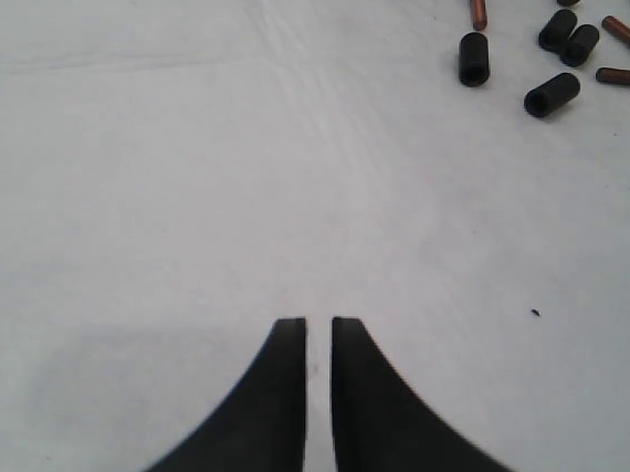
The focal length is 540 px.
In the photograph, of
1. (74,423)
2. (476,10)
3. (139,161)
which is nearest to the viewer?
(74,423)

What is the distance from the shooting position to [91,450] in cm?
18.4

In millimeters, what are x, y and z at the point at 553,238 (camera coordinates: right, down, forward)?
(121, 1, 281)

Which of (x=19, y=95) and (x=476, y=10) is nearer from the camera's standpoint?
(x=19, y=95)

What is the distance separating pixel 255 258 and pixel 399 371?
0.076 m

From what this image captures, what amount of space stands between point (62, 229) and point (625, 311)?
25.6 centimetres

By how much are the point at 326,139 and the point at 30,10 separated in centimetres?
18.0

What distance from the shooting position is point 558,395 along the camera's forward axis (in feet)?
0.754

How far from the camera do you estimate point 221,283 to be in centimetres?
22.7

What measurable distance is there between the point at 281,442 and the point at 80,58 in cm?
27.3

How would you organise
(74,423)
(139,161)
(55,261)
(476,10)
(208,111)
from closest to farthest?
1. (74,423)
2. (55,261)
3. (139,161)
4. (208,111)
5. (476,10)

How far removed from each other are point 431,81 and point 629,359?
0.621ft

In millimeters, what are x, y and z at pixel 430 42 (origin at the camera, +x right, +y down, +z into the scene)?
(78, -130, 364)

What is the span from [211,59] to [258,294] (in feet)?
0.502

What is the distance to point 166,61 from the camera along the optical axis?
299 millimetres

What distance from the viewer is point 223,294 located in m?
0.225

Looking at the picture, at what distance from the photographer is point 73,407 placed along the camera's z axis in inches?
7.47

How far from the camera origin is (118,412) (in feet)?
0.628

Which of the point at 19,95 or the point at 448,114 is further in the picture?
the point at 448,114

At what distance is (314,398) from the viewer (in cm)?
20.8

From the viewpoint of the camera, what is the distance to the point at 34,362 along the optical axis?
195 mm

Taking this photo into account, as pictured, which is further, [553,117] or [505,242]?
[553,117]

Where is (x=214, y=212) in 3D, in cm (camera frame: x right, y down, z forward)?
(-4.5, -1.1, 24.7)
